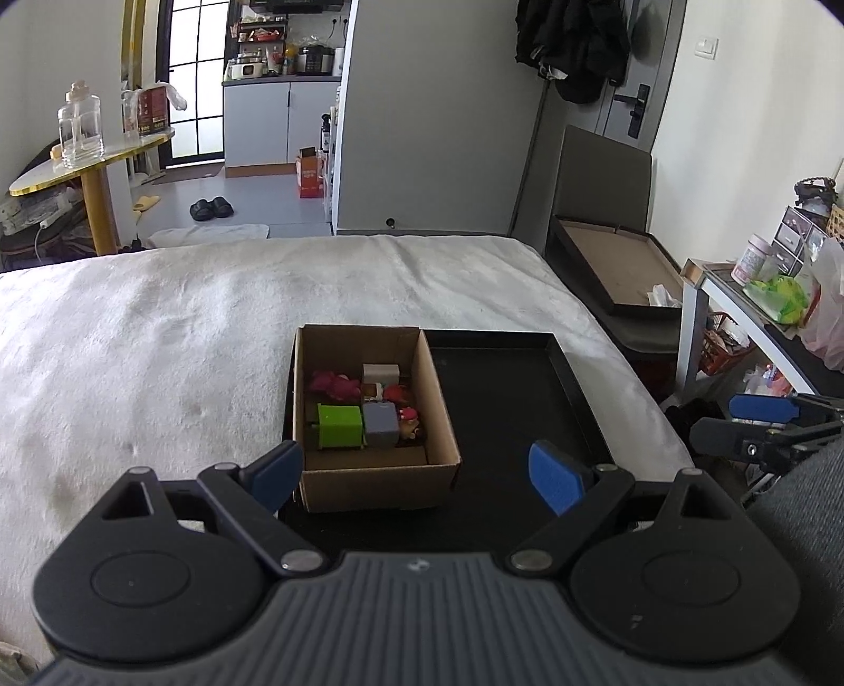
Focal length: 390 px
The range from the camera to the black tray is 52.2 cm.
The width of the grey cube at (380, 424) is 3.7 cm.
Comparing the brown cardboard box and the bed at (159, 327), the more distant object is the bed.
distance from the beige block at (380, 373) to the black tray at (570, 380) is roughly 26.9 cm
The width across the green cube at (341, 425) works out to 4.5 cm.
